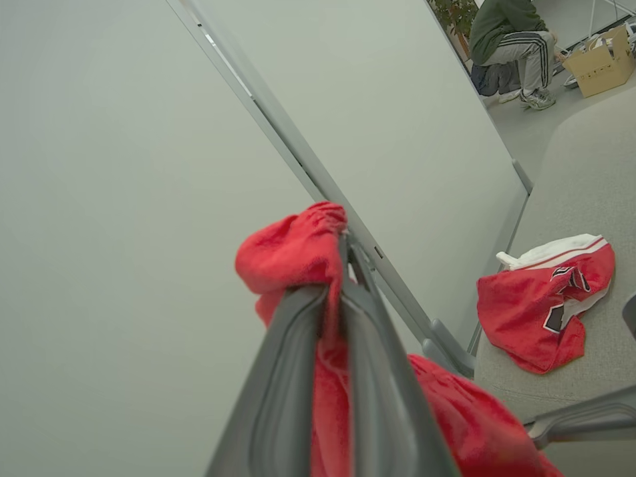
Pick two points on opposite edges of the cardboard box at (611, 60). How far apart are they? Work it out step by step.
Real size ~ 36.6 cm
Endpoints: (576, 79), (631, 50)
Size in pixels = sqrt((631 - 576)**2 + (79 - 50)**2) = 62 px
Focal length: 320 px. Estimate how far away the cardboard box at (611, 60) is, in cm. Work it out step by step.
Depth = focal length * real size / size in pixels = 320 * 36.6 / 62 = 188.9 cm
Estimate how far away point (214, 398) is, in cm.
48.7
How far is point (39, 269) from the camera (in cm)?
39.0
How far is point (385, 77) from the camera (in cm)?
90.8
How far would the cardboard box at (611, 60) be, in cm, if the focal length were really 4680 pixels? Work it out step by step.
Depth = focal length * real size / size in pixels = 4680 * 36.6 / 62 = 2762.7 cm
